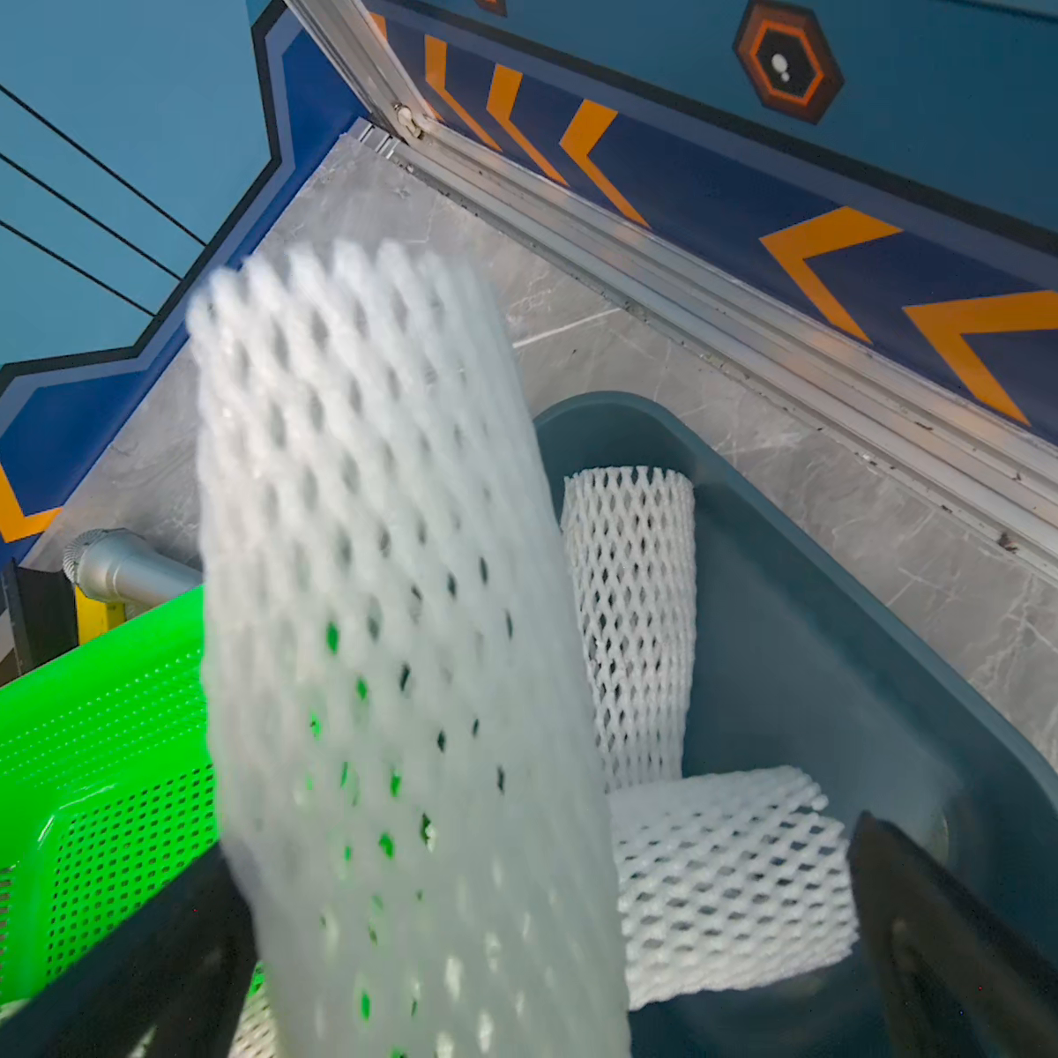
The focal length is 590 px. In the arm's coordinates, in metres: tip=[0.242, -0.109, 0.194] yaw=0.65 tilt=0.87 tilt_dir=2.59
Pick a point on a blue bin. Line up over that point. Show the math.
Blue bin: pixel (823, 692)
Going straight down, the gripper lands at: (710, 793)
Gap right in the image ≈ 0.040 m
Gap up in the image ≈ 0.034 m
Image right, in the arm's axes = (cos(yaw), sin(yaw)) = (cos(0.65), sin(0.65)) = (0.796, 0.605)
Image up, in the arm's axes = (-sin(yaw), cos(yaw)) = (-0.605, 0.796)
Move = gap right × image right + gap up × image up = 0.040 × (0.796, 0.605) + 0.034 × (-0.605, 0.796) = (0.011, 0.051) m
New position = tip + move = (0.242, -0.109) + (0.011, 0.051) = (0.253, -0.058) m
Length of the move = √(0.011² + 0.051²) = 0.052 m
Lined up before moving (within 0.02 m)? 0.052 ≥ 0.02, so no
